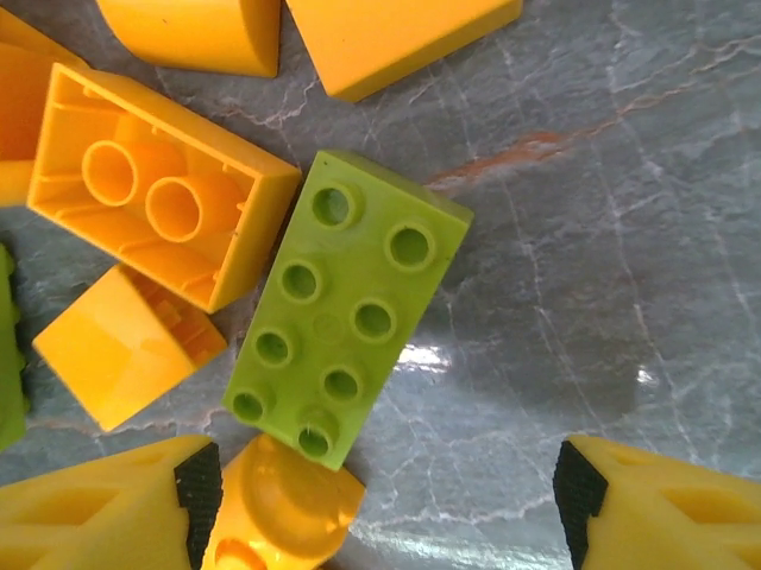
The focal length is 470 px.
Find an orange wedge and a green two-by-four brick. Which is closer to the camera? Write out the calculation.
Orange wedge: pixel (119, 358), depth: about 11.5 cm
Green two-by-four brick: pixel (345, 310), depth: about 9.3 cm
Comparison: 9.3 < 11.5
Closer to the camera: green two-by-four brick
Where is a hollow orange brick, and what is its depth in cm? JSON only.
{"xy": [161, 202], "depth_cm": 9.4}
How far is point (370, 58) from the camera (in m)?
0.083
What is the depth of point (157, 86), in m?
0.110
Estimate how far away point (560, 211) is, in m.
0.097
